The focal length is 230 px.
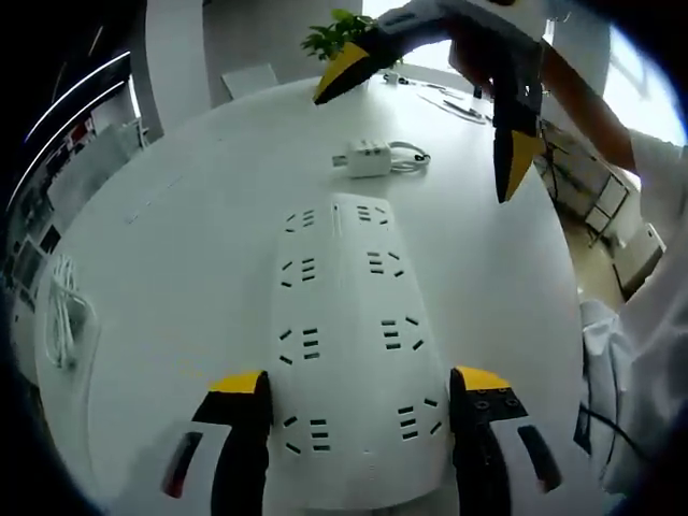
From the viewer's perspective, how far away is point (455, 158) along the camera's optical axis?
0.993 feet

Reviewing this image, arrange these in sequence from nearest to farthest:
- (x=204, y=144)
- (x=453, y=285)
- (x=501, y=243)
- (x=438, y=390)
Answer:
(x=438, y=390) < (x=453, y=285) < (x=501, y=243) < (x=204, y=144)

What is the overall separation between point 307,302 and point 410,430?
85 millimetres

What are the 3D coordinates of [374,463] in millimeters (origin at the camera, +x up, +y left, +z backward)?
(-83, -8, -71)

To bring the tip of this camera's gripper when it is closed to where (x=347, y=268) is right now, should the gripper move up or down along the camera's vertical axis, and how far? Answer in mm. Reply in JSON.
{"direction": "up", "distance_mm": 51}

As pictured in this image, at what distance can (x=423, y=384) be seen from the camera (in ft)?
0.326

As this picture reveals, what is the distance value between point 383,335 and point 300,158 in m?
0.265

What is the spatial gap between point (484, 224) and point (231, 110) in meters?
0.844

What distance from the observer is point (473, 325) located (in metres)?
0.144

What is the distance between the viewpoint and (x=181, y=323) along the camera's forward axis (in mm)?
137

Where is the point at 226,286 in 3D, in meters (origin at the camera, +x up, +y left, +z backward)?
(-0.014, 0.101, -0.159)

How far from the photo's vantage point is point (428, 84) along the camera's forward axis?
3.494 ft

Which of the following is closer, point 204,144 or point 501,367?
point 501,367

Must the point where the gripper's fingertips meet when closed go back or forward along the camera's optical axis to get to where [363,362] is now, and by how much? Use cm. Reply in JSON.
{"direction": "back", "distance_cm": 2.3}

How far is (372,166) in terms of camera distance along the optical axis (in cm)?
23.4

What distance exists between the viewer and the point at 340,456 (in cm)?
7.4

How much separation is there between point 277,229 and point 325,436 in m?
0.169

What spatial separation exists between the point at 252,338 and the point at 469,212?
0.773ft

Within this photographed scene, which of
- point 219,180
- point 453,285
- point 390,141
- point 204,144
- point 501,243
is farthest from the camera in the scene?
point 204,144

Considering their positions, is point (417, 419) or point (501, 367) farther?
point (501, 367)

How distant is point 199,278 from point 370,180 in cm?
20.4

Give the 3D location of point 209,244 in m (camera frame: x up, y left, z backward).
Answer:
(0.023, 0.140, -0.185)

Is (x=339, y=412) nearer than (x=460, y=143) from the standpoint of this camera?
Yes

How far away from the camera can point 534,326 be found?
5.54 inches

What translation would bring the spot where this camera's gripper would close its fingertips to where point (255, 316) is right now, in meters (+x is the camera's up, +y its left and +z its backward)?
(0.017, 0.067, -0.021)

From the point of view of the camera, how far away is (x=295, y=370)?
0.332 ft

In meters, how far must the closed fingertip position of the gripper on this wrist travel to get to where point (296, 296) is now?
0.047
